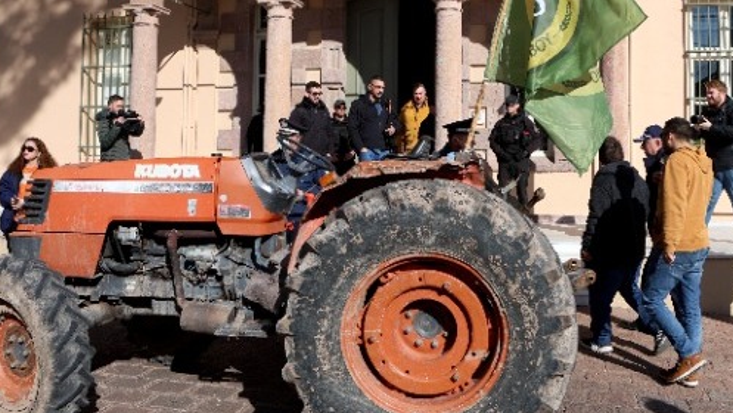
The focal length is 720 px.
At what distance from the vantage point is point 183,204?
159 inches

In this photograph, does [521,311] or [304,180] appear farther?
[304,180]

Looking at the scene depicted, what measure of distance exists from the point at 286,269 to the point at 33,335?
127cm

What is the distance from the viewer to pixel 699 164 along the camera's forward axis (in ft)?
15.7

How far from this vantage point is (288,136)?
4.05 metres

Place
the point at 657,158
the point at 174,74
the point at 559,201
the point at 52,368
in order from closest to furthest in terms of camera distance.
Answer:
the point at 52,368 → the point at 657,158 → the point at 559,201 → the point at 174,74

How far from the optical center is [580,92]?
4.05m

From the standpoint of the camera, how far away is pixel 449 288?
3262 millimetres

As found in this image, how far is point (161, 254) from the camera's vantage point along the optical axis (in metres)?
4.25

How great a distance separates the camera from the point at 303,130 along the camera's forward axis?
13.6 feet

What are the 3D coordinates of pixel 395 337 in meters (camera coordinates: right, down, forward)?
(0.14, 0.61, 3.37)

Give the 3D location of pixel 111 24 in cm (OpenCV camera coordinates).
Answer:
(-433, -311, 1249)

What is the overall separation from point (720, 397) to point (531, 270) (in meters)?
2.30

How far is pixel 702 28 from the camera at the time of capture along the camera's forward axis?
9.88 m

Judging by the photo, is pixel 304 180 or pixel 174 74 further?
pixel 174 74

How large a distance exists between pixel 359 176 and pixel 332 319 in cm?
73

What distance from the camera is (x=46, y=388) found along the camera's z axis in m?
3.65

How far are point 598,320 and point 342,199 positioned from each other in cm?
291

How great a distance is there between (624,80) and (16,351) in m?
7.82

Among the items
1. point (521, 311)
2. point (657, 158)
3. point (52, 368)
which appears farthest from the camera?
point (657, 158)

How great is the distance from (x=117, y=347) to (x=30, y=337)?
1.99m

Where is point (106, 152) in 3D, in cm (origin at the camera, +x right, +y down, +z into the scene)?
(-293, -62, 837)

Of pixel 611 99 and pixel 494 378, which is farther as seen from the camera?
pixel 611 99
